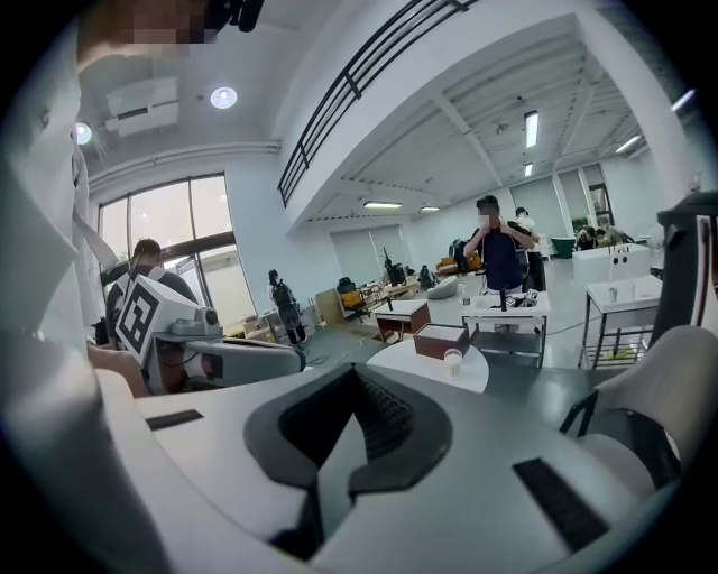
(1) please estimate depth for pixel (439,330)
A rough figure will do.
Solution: ~27 inches
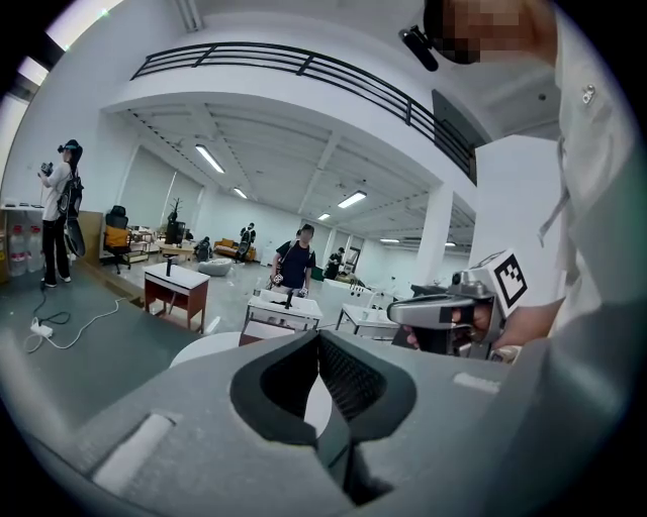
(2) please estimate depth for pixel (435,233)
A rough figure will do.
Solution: ~63 inches
